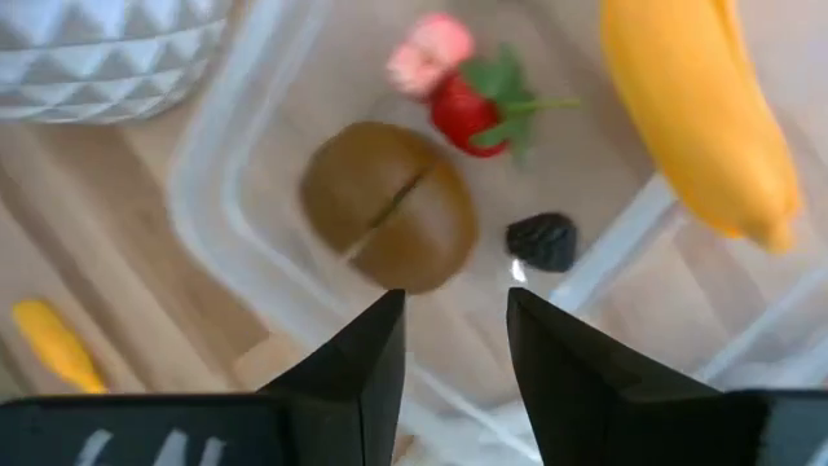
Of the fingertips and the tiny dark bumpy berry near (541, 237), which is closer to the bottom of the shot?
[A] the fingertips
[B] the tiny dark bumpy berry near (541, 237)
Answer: A
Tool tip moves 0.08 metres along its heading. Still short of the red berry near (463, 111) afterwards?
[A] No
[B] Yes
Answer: A
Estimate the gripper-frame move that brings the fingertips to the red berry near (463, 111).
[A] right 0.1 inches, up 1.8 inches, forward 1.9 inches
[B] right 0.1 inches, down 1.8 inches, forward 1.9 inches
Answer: A
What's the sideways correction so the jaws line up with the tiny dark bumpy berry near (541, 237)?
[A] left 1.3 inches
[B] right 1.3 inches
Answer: B
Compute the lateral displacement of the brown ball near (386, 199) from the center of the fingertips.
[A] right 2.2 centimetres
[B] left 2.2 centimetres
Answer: B
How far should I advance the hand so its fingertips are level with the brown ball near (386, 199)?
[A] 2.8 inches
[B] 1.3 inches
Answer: B
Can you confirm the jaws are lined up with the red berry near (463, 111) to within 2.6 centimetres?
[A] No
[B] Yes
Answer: A
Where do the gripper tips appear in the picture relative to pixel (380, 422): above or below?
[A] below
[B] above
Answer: B
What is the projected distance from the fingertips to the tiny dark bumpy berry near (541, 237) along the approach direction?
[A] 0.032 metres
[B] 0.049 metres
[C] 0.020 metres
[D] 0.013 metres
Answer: B
